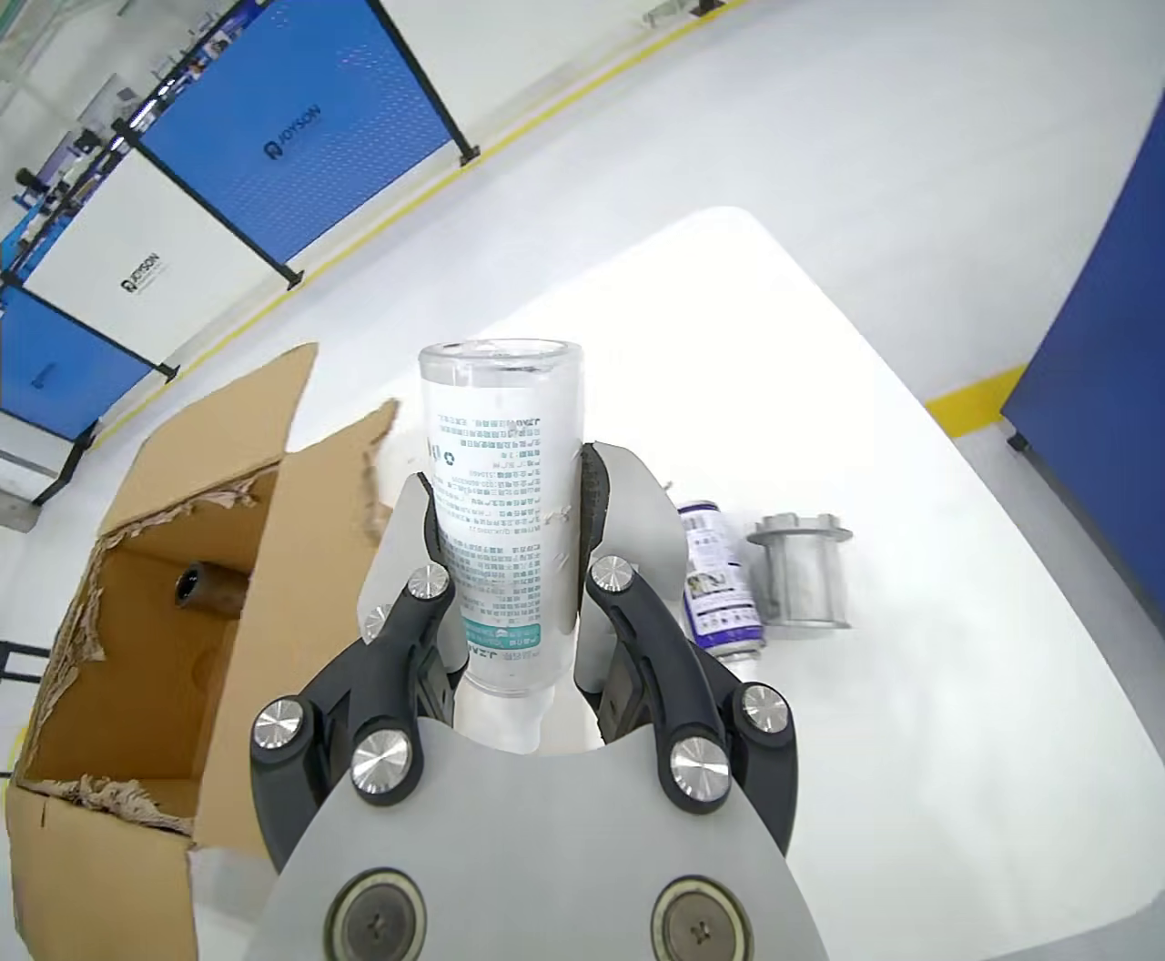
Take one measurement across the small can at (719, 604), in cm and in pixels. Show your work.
True span ~ 9.5 cm
Endpoints: (692, 503), (735, 659)
Span in pixels = sqrt((735 - 692)**2 + (659 - 503)**2) = 162 px
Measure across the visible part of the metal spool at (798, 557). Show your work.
True span ~ 6.3 cm
Endpoints: (797, 627), (800, 517)
Span in pixels = sqrt((800 - 797)**2 + (627 - 517)**2) = 110 px
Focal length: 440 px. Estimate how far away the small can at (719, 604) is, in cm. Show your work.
Depth = focal length * true span / span in pixels = 440 * 9.5 / 162 = 25.8 cm
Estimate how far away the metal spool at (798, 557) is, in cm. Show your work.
Depth = focal length * true span / span in pixels = 440 * 6.3 / 110 = 25.2 cm
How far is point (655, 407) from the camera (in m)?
0.394
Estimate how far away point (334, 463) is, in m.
0.279
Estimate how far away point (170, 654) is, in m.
0.452
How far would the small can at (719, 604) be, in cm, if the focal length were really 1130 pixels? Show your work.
Depth = focal length * true span / span in pixels = 1130 * 9.5 / 162 = 66.3 cm
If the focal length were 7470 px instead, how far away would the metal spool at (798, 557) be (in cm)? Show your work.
Depth = focal length * true span / span in pixels = 7470 * 6.3 / 110 = 427.8 cm
